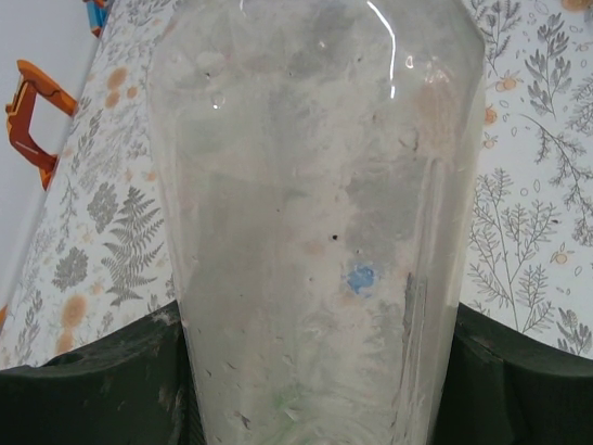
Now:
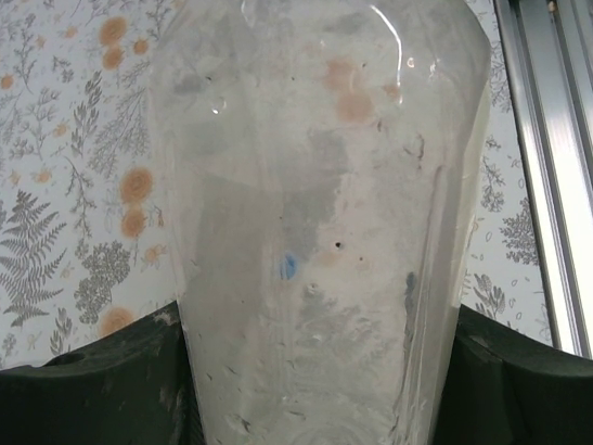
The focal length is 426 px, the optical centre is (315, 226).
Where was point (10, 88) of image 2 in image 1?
[134, 98]
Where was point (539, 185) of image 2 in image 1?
out of view
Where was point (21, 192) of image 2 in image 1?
[132, 188]
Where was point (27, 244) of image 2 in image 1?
[132, 234]
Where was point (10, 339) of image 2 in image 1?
[108, 316]
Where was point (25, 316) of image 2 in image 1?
[123, 297]
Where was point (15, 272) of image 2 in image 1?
[119, 258]
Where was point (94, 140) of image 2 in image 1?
hidden
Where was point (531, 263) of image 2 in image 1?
out of view
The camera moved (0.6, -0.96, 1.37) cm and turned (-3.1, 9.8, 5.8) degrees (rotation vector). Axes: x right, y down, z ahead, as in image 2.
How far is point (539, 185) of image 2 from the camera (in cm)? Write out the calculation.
In image 1: out of view, so can't triangulate
Depth by eye: about 33.8 cm
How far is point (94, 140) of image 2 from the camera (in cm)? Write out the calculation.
In image 1: hidden, so can't triangulate
Depth by eye: about 47.7 cm
